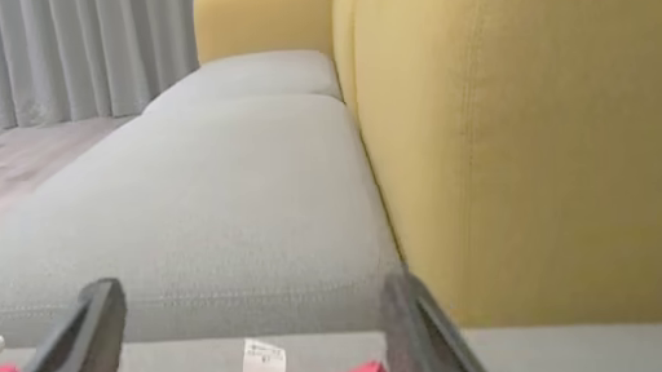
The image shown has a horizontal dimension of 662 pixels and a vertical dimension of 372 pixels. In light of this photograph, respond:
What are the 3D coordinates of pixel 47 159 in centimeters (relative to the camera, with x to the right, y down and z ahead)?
(-130.9, -12.9, 282.9)

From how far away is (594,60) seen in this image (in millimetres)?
490

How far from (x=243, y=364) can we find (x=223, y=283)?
0.212 m

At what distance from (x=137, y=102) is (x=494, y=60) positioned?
3537 mm

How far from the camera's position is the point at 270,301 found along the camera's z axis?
59.8cm

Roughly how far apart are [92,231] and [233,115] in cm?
64.8

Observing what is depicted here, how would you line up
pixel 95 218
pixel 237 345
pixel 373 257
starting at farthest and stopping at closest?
1. pixel 95 218
2. pixel 373 257
3. pixel 237 345

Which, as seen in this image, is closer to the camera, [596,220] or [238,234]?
[596,220]

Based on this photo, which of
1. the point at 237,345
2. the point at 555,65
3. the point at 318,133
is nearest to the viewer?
the point at 237,345

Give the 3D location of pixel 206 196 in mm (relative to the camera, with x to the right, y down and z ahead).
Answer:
(-157, 13, 790)

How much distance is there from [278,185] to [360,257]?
0.216m

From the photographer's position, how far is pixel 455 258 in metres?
0.565

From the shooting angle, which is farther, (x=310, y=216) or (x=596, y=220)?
(x=310, y=216)

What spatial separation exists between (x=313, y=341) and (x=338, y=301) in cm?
17.3

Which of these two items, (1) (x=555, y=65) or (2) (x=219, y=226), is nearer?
(1) (x=555, y=65)

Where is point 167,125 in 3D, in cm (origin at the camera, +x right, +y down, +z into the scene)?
(-33.1, -12.2, 127.5)

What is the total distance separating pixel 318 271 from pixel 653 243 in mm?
282

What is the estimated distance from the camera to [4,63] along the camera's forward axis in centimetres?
370.2

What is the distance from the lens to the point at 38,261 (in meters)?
0.655

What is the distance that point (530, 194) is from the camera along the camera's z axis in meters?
0.520

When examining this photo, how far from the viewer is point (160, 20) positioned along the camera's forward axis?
12.056 feet

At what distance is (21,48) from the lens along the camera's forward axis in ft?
12.072

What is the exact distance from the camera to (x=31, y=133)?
3.492 m
